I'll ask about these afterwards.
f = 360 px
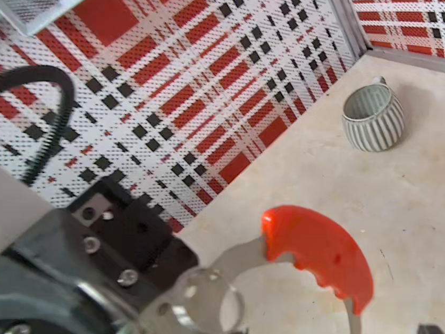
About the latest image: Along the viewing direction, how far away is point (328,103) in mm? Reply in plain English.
The range from the camera to point (328,103) is 726 mm.
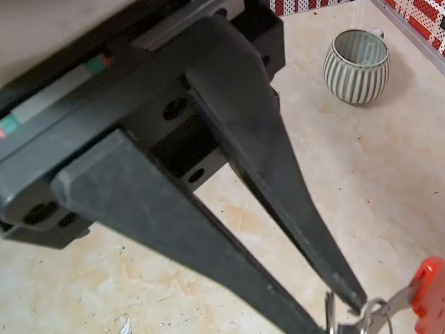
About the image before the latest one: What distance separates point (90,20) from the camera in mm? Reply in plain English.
Point (90,20) is at a depth of 651 mm.
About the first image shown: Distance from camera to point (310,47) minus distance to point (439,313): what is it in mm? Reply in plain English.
Subtracting the depth of point (439,313) from that of point (310,47) gives 448 mm.
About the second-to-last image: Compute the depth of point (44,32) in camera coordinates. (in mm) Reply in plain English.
The camera is separated from point (44,32) by 640 mm.
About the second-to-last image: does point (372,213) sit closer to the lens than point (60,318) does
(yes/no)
no
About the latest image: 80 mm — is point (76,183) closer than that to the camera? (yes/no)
no
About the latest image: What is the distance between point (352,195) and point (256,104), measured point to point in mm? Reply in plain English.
Point (352,195) and point (256,104) sit about 371 mm from each other.
